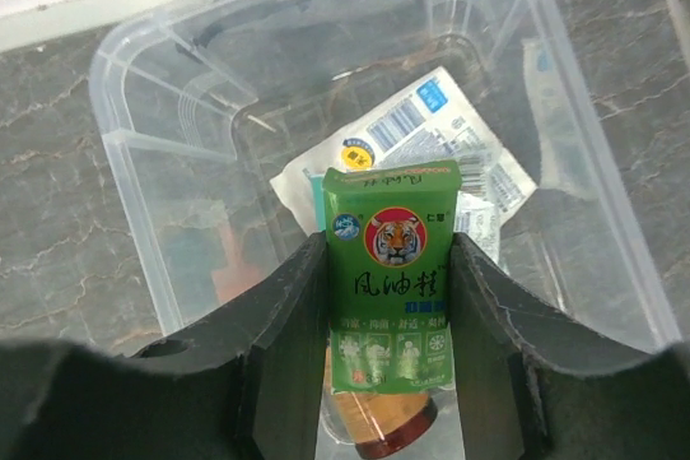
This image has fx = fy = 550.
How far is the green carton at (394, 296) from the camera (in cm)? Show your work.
True span: about 5.9 cm
Opposite edges: (387, 169), (401, 394)
Span in the image = sqrt((401 - 387)^2 + (394 - 169)^2) = 225 px
Depth = focal length * true span / span in the image = 550 * 5.9 / 225 = 14.4 cm
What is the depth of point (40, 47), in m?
0.328
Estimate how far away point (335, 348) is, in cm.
14.0
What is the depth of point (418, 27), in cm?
30.5
